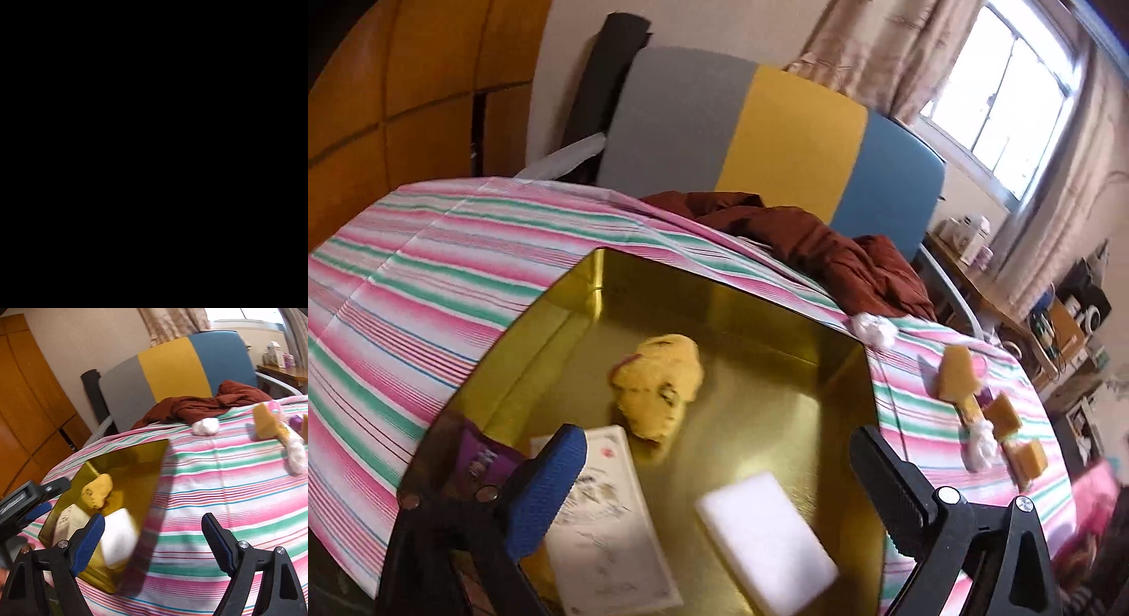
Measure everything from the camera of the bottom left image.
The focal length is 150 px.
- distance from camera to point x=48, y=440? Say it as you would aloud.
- ninety-seven centimetres
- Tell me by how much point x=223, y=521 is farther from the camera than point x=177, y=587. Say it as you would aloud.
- four centimetres
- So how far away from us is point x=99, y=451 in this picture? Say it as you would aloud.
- fifty-six centimetres
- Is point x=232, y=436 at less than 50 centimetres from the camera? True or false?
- true
